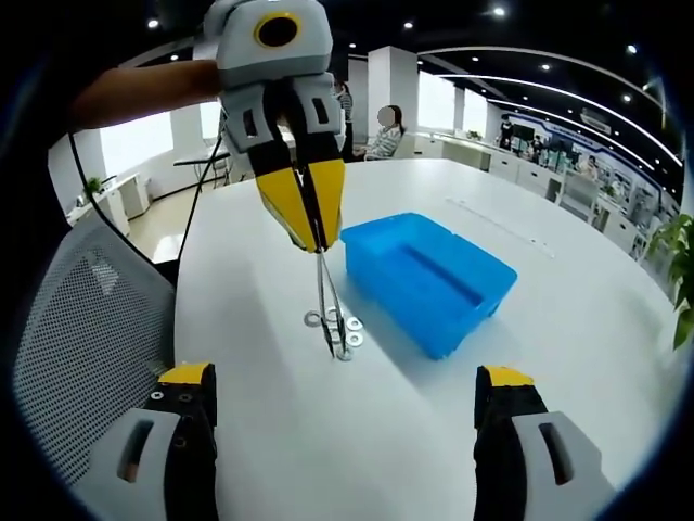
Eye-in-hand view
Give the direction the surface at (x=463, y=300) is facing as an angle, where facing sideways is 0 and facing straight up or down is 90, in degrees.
87 degrees

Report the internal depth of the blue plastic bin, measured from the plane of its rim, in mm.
50 millimeters

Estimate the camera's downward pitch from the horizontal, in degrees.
35 degrees

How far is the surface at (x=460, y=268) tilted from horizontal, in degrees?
81 degrees

